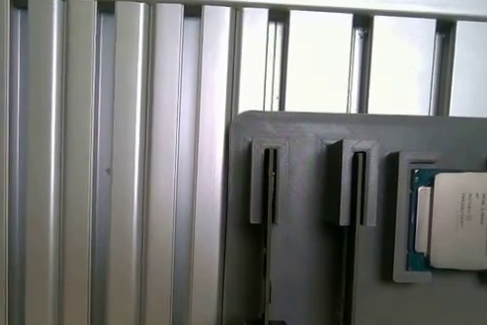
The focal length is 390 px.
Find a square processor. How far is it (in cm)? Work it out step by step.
Position in the image: (467, 221)
Opposite edges: (467, 270), (470, 172)
Span in pixels = √((470 - 467)² + (270 - 172)²) = 98 px
Physical span ≈ 4.2 cm
Depth = focal length × physical span / span in pixels = 390 × 4.2 / 98 = 16.7 cm
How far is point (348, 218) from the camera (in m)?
0.157
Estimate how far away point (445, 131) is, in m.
0.177
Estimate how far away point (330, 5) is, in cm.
17.9
